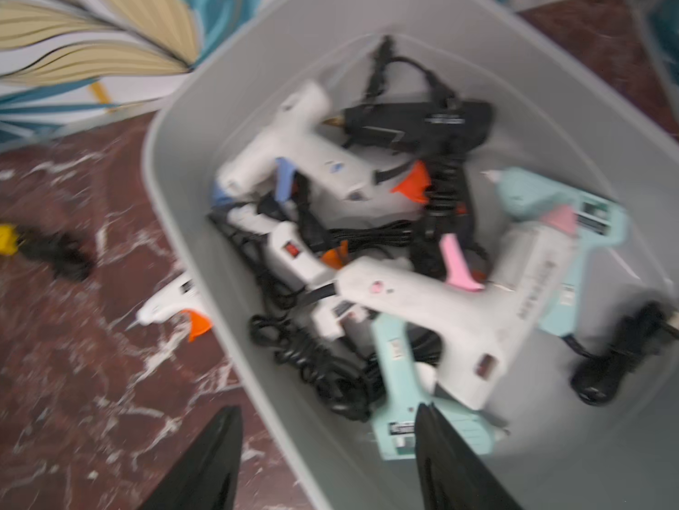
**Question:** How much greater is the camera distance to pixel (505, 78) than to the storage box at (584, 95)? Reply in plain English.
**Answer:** 4.5cm more distance.

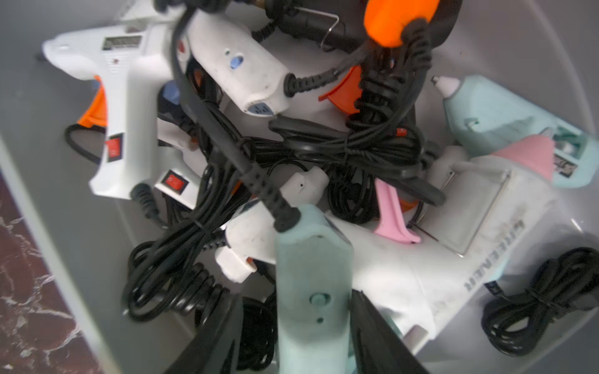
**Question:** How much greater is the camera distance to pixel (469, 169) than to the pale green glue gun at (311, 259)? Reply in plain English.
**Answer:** 4.4cm more distance.

